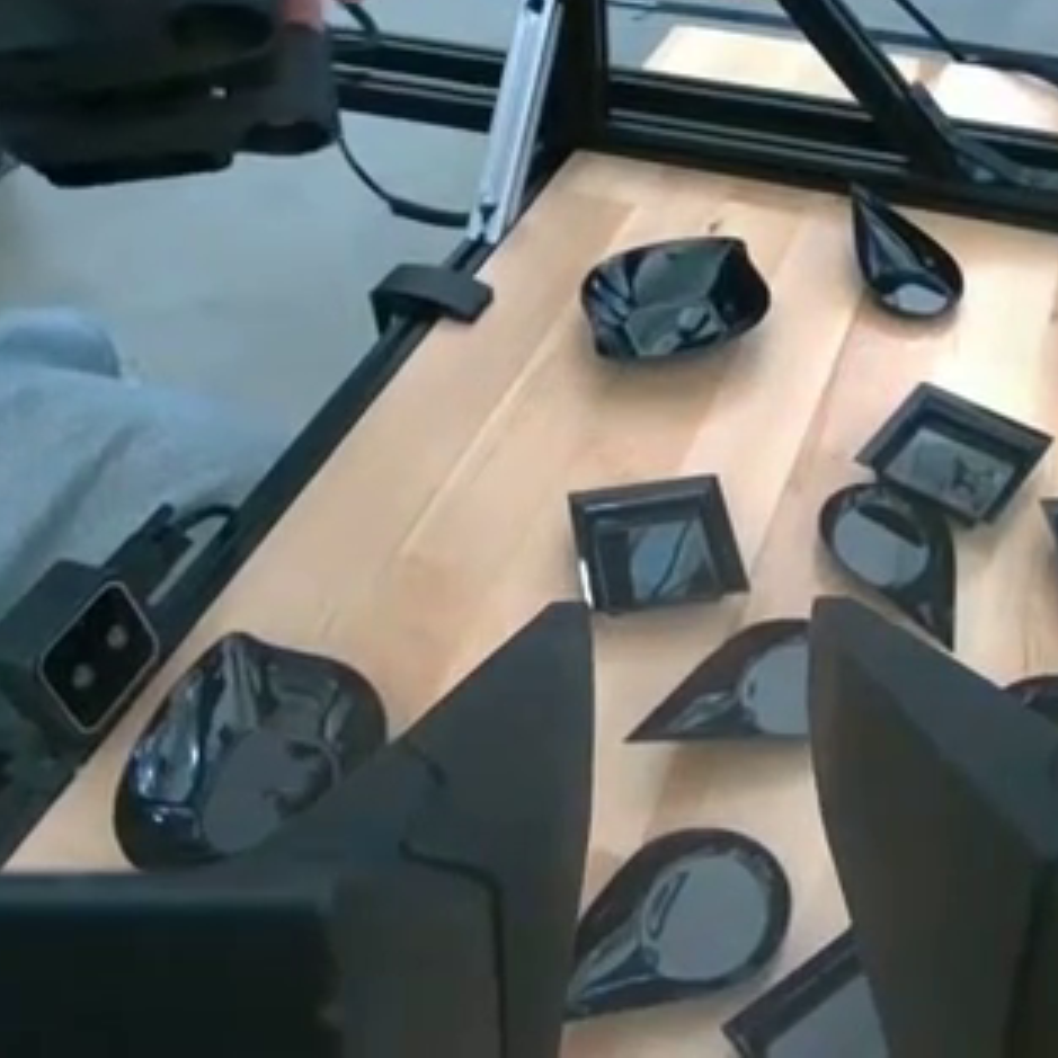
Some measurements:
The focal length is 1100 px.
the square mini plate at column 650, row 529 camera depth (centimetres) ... 44
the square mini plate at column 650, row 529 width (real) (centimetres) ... 6
